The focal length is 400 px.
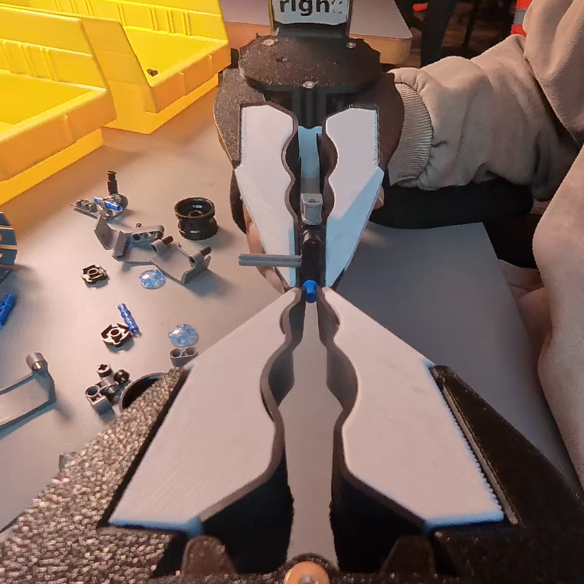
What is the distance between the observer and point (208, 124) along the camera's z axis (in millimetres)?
501

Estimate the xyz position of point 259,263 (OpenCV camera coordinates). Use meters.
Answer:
(-0.011, -0.009, 0.152)

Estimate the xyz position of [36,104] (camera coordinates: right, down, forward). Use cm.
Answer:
(-25.5, -18.4, 45.0)

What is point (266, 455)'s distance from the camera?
0.236 ft

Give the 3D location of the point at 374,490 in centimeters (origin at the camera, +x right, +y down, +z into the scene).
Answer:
(1.4, 3.5, 6.4)

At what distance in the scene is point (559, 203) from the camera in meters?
0.256

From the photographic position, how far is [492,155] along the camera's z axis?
349mm

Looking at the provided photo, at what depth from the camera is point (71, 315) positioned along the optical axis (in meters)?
0.262

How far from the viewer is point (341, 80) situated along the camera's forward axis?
209 millimetres

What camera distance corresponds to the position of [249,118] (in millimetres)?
201

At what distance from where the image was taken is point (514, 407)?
21.2 cm

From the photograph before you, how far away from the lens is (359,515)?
0.068 m
